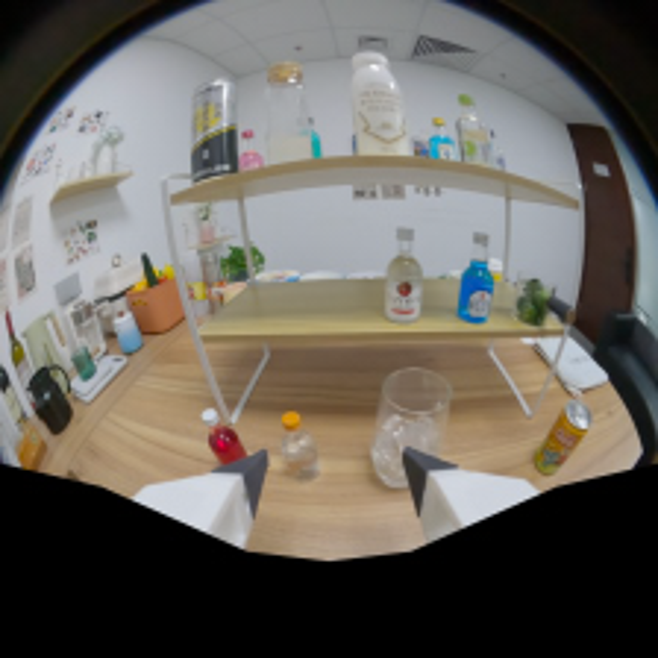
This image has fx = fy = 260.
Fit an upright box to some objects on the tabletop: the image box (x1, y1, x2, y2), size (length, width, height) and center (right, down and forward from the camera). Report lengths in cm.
1. clear bottle with orange cap: [282, 411, 320, 479], [3.1, 2.9, 9.7], [-3.1, 13.6, 25.1] cm

